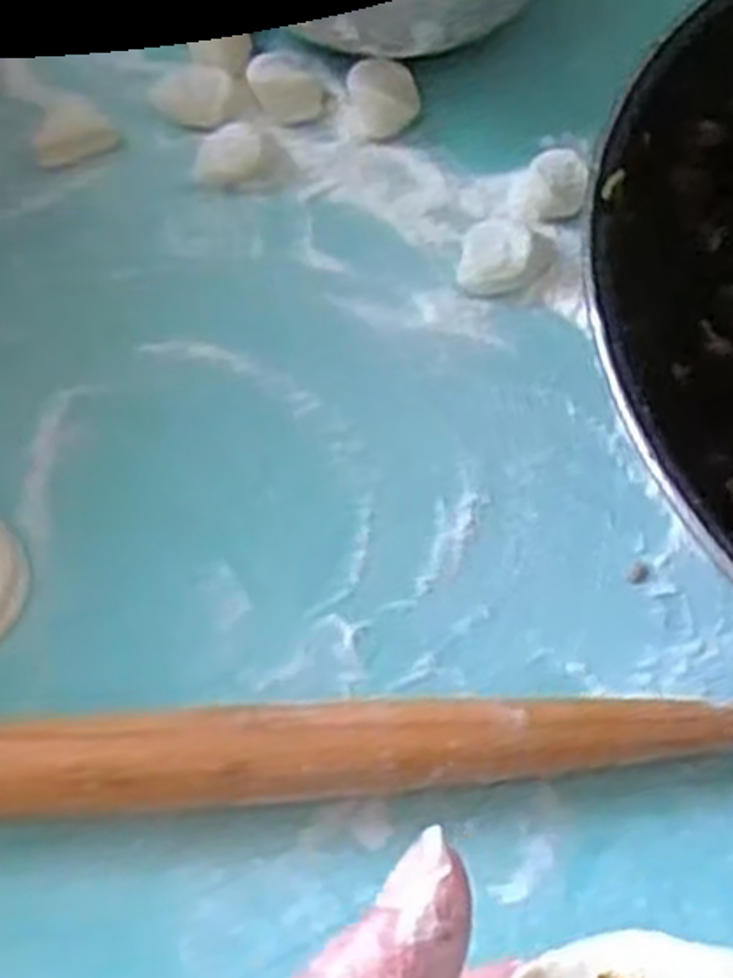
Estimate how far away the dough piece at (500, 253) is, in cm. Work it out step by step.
Edges: (459, 256), (533, 256)
True span ~ 2.5 cm
Apparent span = 533 - 459 = 74 px
Focal length ~ 1410 px
Distance = focal length * true span / apparent span = 1410 * 2.5 / 74 = 47.6 cm
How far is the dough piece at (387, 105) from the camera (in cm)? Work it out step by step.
Edges: (382, 58), (382, 141)
True span ~ 3.0 cm
Apparent span = 141 - 58 = 83 px
Distance = focal length * true span / apparent span = 1410 * 3.0 / 83 = 51.0 cm
